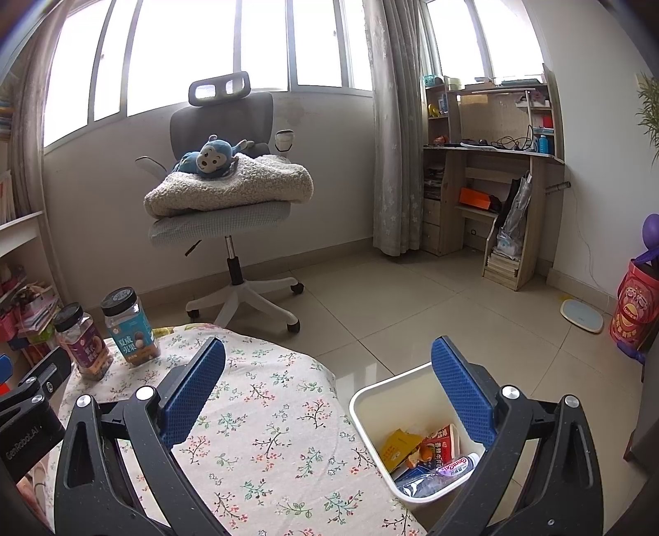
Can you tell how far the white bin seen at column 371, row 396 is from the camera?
around 381 mm
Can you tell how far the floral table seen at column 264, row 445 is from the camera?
around 291 mm
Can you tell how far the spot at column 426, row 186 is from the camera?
around 1495 mm
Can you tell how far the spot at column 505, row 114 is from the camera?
around 1093 mm
